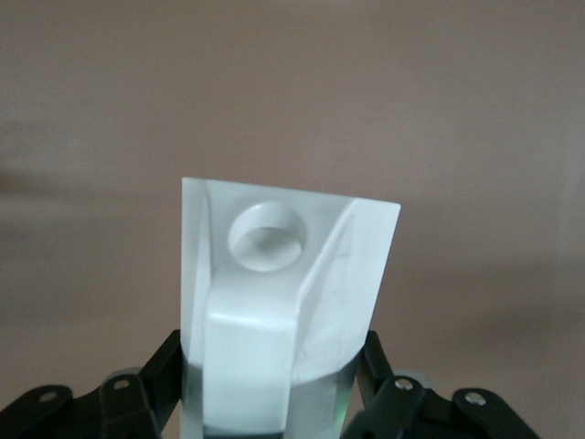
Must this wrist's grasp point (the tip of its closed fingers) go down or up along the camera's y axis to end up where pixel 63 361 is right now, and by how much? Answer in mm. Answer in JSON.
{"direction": "down", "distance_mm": 115}

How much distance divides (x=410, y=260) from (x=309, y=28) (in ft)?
1.196

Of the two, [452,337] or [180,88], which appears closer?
[180,88]

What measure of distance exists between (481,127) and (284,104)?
0.315 m

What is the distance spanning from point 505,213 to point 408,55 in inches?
11.78

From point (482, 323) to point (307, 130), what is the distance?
43.3cm

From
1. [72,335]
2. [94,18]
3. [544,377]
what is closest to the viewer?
[94,18]

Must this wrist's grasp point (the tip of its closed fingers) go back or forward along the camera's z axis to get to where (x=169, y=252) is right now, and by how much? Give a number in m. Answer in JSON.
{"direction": "forward", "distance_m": 0.301}

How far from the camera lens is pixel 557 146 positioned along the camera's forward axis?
1.934 feet

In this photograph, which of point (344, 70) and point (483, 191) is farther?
point (483, 191)

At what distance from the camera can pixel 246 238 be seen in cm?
13.6

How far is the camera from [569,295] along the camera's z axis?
2.071 ft

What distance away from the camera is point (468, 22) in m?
0.527

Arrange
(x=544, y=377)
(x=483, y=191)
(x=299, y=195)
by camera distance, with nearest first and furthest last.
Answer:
(x=299, y=195)
(x=483, y=191)
(x=544, y=377)

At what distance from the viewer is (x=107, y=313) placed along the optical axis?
1.493 feet

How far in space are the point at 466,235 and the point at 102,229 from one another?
1.745 ft

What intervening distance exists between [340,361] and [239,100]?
394 millimetres

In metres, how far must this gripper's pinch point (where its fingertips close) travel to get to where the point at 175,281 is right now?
0.341

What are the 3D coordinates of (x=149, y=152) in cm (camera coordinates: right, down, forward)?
(-18.4, -9.0, 44.6)

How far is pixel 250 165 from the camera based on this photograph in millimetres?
477

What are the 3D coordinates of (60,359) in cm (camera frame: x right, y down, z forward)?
(-30.0, 17.4, 44.8)

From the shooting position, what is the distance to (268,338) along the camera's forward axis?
4.65 inches

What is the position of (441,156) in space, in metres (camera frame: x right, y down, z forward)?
(0.223, -0.102, 0.541)

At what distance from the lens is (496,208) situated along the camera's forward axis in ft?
1.886

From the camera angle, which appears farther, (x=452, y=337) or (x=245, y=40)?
(x=452, y=337)

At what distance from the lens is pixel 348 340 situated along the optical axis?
15.0 cm

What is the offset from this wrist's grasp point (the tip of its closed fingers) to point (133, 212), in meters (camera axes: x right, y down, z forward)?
(-0.195, -0.076, 0.285)
